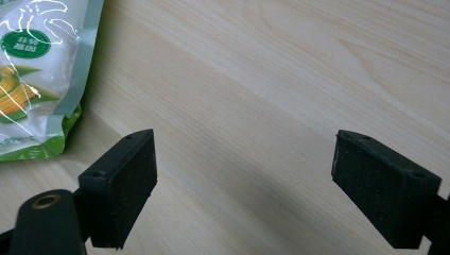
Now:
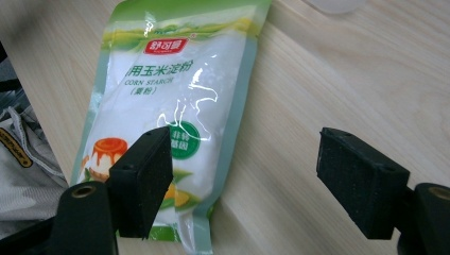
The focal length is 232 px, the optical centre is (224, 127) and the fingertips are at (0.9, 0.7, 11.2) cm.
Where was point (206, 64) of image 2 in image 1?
out of view
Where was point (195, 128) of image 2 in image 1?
[45, 34]
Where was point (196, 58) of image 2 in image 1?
out of view
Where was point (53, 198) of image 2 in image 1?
out of view
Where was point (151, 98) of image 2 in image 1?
out of view
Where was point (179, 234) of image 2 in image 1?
[31, 129]
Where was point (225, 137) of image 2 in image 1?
[80, 44]
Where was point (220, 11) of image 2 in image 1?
out of view
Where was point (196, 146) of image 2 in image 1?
[46, 49]
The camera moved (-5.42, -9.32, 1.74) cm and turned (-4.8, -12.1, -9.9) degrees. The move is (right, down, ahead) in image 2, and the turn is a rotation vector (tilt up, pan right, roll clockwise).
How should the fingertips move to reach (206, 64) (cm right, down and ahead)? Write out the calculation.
In image 1: out of view, so can't triangulate
Depth ~ 16.2 cm
Right of the camera = (x - centre x) * depth / focal length = (206 - 224) * 16.2 / 232 = -1.3 cm
Down from the camera = (y - centre y) * depth / focal length = (64 - 127) * 16.2 / 232 = -4.4 cm
From the fingertips = (right, down, depth) - fingertips = (-1.3, -4.4, 16.2) - (0.9, 0.7, 11.2) = (-2.2, -5.1, 5.0) cm
Between the fingers? no
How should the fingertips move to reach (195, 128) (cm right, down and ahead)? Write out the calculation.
In image 1: (45, 34)
Lens distortion: small
Without the rotation = (45, 34) rotated by (4.8, 12.1, 9.9) degrees = (125, 0)
Parallax in y = 0 - 128 = -128 px
Pixels from centre = 0 - 127 = -127 px
Depth = (focal length * move down - pixels from centre * move ahead) / parallax = (232 * (-9.32) - (-127) * 1.74) / (-128) = (-2162.24 - (-220.98)) / (-128) = -1941.26 / (-128) = 15.2 cm
Right of the camera = (x - centre x) * depth / focal length = (195 - 224) * 15.2 / 232 = -1.9 cm
Down from the camera = (y - centre y) * depth / focal length = (128 - 127) * 15.2 / 232 = 0.1 cm
From the fingertips = (right, down, depth) - fingertips = (-1.9, 0.1, 15.2) - (0.9, 0.7, 11.2) = (-2.8, -0.6, 4.0) cm
Between the fingers? no
